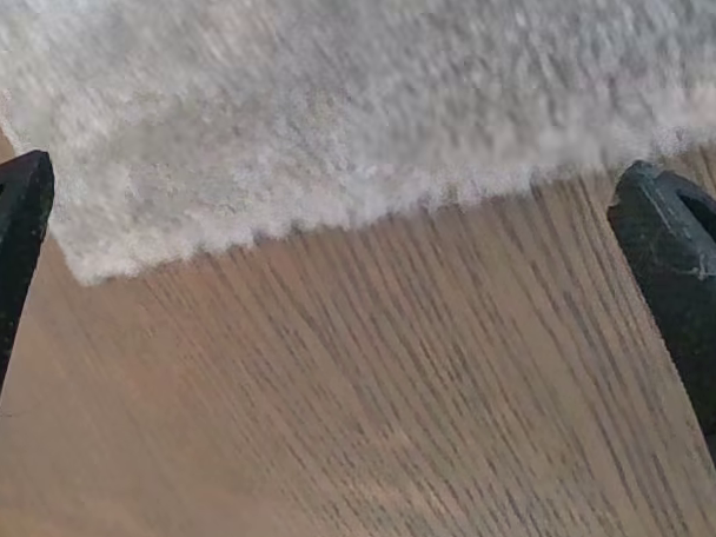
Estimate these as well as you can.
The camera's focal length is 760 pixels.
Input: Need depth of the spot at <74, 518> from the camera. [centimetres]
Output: 38.9 centimetres.
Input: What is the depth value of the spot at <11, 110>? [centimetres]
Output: 26.9 centimetres.
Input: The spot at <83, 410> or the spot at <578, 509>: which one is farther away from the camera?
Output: The spot at <83, 410>.
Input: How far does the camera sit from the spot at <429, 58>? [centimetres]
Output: 17.4 centimetres.
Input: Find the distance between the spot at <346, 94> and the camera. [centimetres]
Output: 19.0 centimetres.
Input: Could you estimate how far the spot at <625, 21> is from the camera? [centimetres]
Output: 15.0 centimetres.
